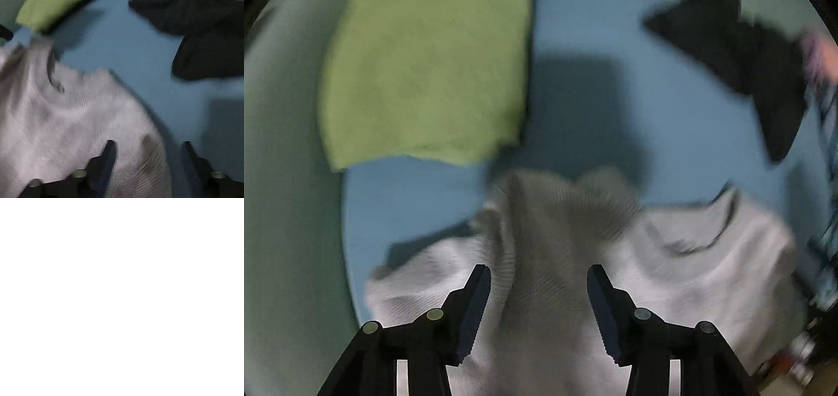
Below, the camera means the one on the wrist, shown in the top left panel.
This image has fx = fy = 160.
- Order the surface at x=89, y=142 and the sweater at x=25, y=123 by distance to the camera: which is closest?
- The surface at x=89, y=142.
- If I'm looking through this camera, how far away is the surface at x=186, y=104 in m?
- 0.194 meters.
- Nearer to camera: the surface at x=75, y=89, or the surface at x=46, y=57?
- The surface at x=75, y=89.
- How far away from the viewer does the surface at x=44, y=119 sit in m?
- 0.221 meters.
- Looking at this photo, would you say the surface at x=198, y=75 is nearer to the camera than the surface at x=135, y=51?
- Yes.
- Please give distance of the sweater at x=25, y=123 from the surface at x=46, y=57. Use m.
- 0.125 meters.
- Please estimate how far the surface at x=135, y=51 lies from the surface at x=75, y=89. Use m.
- 0.117 meters.
